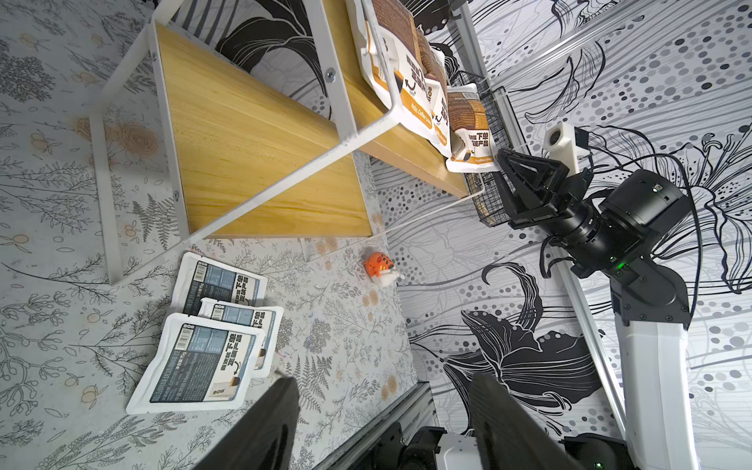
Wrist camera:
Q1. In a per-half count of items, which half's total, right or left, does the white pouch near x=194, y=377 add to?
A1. Left

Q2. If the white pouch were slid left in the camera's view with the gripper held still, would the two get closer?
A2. No

